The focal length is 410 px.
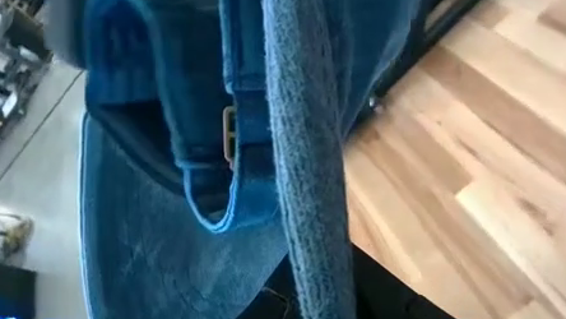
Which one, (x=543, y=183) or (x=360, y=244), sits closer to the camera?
(x=543, y=183)

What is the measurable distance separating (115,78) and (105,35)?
1.8 centimetres

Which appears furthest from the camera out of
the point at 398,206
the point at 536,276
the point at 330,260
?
the point at 398,206

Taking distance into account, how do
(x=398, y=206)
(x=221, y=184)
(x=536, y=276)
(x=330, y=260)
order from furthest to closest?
(x=398, y=206) → (x=536, y=276) → (x=221, y=184) → (x=330, y=260)

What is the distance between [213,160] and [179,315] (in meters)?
0.06

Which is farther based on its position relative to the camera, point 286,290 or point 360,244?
point 360,244

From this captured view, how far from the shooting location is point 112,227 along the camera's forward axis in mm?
177

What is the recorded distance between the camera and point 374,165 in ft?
1.96

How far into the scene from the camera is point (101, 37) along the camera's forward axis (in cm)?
17.8

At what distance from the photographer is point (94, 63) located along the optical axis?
178mm

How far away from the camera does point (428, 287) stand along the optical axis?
1.539 ft

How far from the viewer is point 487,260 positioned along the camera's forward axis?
1.442 ft

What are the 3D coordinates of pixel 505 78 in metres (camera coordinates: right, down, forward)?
(0.284, -0.103, 0.520)

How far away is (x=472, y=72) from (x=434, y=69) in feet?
0.20

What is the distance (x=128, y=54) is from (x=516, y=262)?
424 millimetres

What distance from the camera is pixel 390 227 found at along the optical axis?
0.54 meters

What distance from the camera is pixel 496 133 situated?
19.57 inches

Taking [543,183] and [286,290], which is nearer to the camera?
[286,290]

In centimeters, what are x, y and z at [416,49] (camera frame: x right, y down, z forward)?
(20.4, -16.8, 63.5)

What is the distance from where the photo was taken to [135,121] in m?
0.18

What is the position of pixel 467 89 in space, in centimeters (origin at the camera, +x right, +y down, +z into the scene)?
(24.7, -9.3, 55.0)

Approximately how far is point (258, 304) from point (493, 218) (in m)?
0.46

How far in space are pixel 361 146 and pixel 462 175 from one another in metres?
0.17
